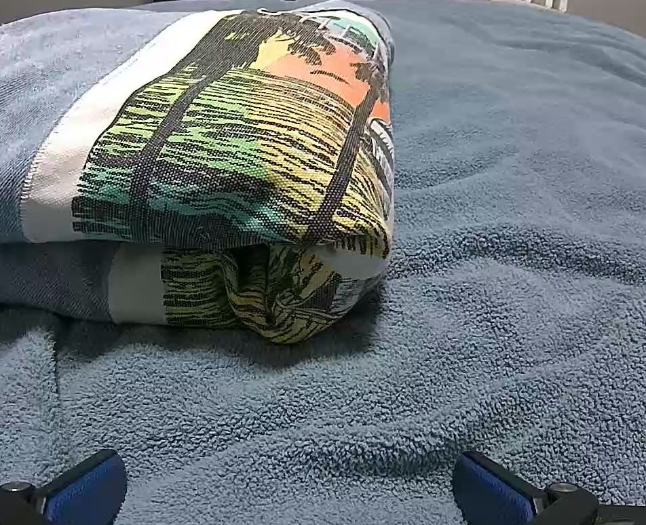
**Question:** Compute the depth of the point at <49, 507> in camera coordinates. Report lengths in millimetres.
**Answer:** About 77 millimeters

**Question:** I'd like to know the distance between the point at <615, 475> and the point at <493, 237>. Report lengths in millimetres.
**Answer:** About 122 millimeters

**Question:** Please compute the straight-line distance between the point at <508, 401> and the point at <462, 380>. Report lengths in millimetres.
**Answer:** About 18 millimeters

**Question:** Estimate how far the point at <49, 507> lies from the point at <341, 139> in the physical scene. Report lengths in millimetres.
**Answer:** About 134 millimeters

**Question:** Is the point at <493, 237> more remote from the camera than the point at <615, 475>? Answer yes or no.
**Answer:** Yes

